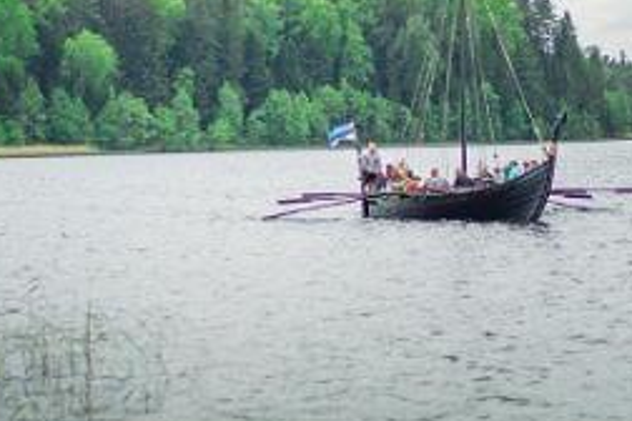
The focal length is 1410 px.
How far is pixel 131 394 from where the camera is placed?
22.4 metres

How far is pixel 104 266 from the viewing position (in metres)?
44.3

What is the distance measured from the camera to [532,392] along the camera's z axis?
71.3ft

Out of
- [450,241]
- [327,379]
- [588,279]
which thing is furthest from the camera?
[450,241]

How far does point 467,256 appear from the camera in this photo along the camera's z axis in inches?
1745

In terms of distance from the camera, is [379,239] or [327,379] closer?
[327,379]

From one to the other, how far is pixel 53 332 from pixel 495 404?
1139 cm

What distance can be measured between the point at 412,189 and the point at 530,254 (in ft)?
39.2

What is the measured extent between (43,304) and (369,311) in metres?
7.88

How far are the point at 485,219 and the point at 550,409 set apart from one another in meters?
35.2

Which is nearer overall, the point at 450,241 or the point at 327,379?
the point at 327,379

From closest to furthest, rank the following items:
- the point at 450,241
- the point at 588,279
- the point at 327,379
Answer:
the point at 327,379 < the point at 588,279 < the point at 450,241

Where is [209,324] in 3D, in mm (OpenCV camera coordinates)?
(-2242, 2430, 30719)

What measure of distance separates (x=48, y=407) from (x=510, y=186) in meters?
32.9

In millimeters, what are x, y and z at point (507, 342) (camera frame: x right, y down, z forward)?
(3708, 2555, 27212)

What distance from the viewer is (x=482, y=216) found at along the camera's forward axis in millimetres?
54914

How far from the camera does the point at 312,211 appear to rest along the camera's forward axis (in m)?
68.0

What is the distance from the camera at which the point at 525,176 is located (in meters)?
51.9

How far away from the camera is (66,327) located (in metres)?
30.1

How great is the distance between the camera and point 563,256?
4387 centimetres

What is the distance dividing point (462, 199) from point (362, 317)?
2315cm

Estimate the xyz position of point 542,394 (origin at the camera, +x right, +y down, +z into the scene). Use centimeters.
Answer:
(346, 282, 2146)
